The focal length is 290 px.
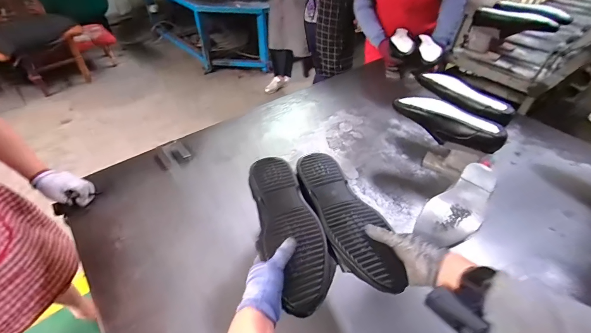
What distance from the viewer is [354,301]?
607 mm

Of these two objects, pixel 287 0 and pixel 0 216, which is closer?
pixel 0 216

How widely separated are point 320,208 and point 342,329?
25.3cm

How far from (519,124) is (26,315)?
1603mm

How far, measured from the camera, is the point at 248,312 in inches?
15.16

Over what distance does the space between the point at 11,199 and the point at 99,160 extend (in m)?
1.343

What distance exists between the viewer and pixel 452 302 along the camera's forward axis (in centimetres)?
37.8

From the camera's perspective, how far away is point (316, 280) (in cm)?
46.5

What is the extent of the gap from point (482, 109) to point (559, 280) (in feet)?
1.529

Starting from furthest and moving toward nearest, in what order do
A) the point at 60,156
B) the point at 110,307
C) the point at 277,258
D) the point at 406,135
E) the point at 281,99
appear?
the point at 60,156
the point at 281,99
the point at 406,135
the point at 110,307
the point at 277,258

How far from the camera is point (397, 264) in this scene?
0.483m

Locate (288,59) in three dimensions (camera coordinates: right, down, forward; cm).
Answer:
(-5.6, -85.5, 236.4)

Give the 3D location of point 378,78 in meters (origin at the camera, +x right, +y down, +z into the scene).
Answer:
(0.426, -0.454, 1.522)

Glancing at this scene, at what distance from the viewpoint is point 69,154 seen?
2.023 m

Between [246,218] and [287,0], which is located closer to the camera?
[246,218]

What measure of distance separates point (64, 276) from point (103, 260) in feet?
1.023

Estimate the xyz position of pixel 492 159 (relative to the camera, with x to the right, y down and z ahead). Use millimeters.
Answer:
(616, -23, 920)

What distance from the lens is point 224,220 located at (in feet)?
2.472

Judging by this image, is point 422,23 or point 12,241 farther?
point 422,23

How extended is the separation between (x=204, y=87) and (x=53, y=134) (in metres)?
1.169

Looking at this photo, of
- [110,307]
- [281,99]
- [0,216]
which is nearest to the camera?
[110,307]

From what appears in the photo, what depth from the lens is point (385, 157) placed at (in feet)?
3.089

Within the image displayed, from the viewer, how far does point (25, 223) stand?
2.585ft
